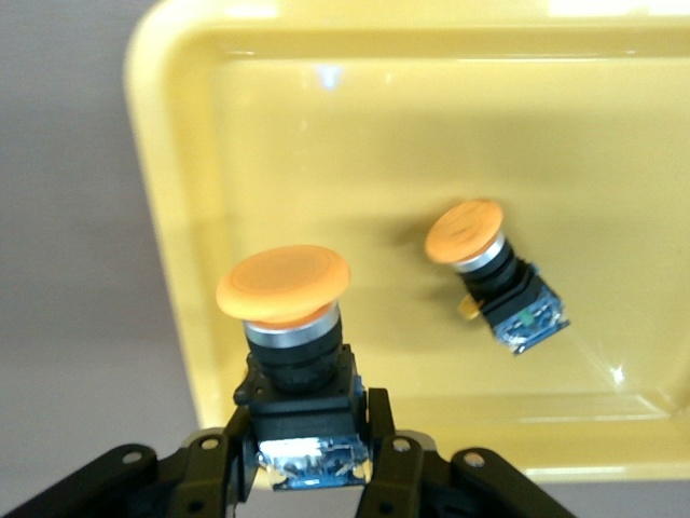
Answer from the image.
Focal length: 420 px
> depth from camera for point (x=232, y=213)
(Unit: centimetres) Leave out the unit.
21.1
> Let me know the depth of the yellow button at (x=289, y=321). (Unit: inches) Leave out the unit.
4.8
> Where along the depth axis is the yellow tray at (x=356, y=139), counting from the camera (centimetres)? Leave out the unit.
19.8
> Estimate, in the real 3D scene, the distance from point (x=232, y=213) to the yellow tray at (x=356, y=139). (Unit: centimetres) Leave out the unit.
7.2
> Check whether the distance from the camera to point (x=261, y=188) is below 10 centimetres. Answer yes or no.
no
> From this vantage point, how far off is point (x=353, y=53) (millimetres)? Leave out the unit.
180
